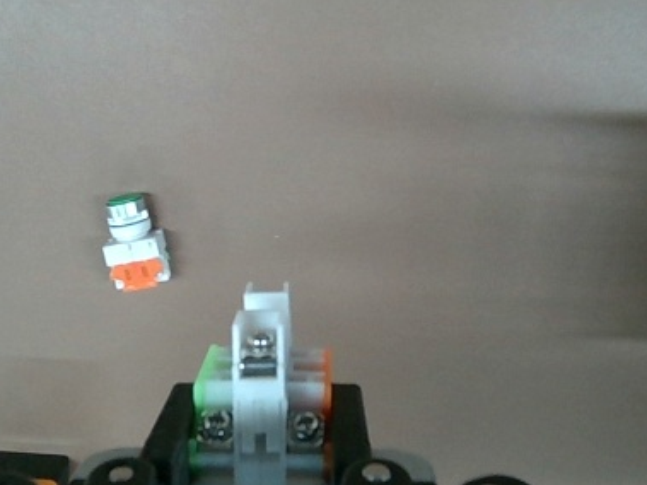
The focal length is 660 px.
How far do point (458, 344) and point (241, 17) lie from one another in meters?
0.288

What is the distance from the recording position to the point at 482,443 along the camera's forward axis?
538 millimetres

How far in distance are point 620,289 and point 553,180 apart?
10.3 centimetres

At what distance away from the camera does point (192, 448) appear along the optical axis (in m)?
0.143

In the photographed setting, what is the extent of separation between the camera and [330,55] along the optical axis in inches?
17.51

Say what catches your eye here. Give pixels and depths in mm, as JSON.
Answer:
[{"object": "red button", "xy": [263, 438], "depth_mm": 139}]

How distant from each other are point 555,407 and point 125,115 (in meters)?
0.395

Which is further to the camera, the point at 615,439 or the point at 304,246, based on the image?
the point at 615,439

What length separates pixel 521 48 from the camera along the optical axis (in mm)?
452

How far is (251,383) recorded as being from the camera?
140mm

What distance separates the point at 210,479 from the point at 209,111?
13.53 inches

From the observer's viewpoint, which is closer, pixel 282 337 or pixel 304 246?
pixel 282 337

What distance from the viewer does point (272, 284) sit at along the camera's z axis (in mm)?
488

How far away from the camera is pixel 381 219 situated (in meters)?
0.480

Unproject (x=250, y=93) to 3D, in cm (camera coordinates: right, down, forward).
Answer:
(-5.1, -10.3, 44.8)

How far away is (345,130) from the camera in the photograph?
1.509ft

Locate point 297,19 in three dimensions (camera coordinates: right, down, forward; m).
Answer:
(-0.017, -0.150, 0.436)
